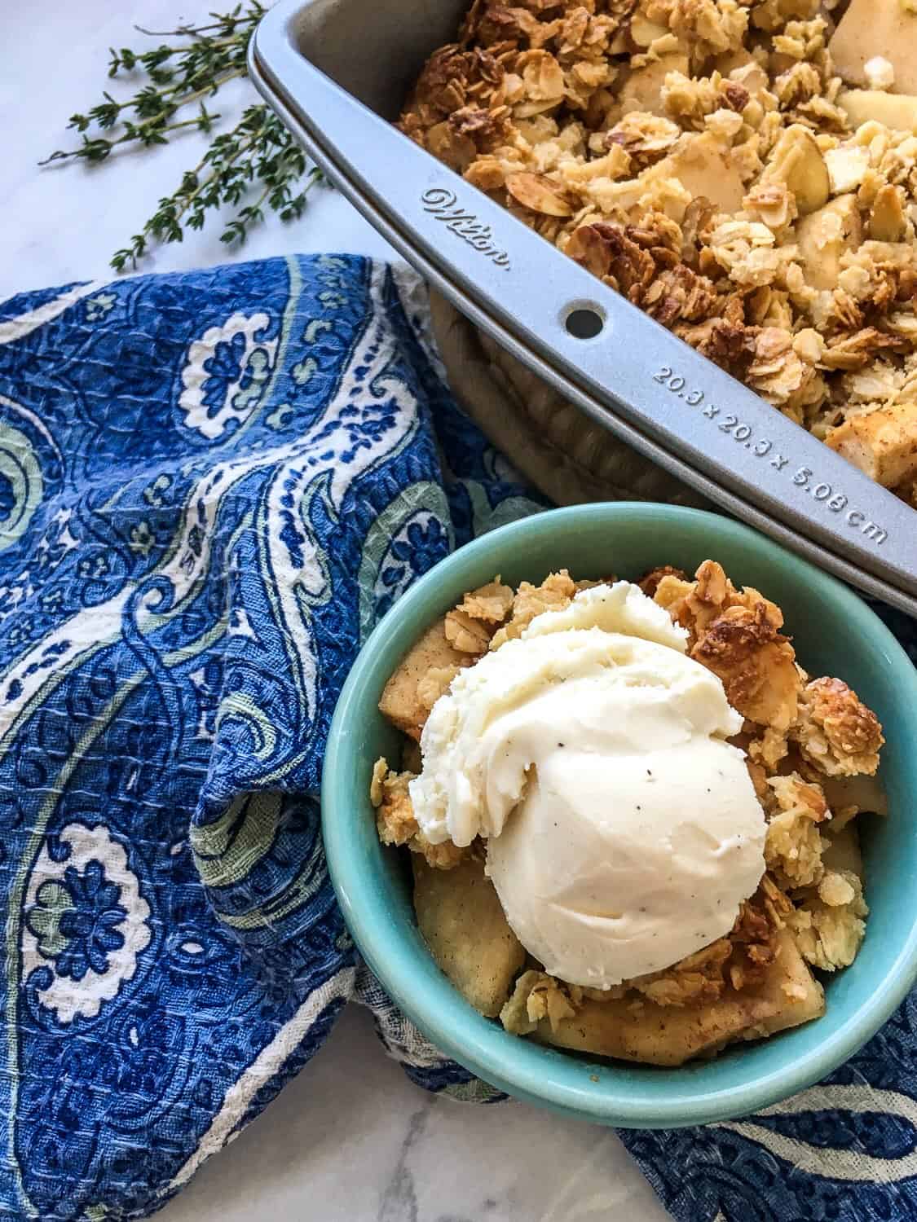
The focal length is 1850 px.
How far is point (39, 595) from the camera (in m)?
0.411
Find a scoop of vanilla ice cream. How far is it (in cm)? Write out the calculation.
Pixel: (597, 787)
Edges: (535, 622), (663, 967)
Size in the image = √((663 - 535)² + (967 - 622)²) = 368 px
Real size ≈ 6.3 cm
Depth = focal length · real size / size in the image = 1850 · 6.3 / 368 = 31.7 cm
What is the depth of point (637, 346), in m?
0.363
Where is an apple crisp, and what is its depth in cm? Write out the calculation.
Pixel: (789, 787)
Edges: (371, 798), (858, 857)
Size in the image = √((858 - 371)² + (857 - 798)²) = 491 px
Real size ≈ 8.8 cm
Depth = focal length · real size / size in the image = 1850 · 8.8 / 491 = 33.2 cm
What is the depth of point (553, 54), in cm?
41.7
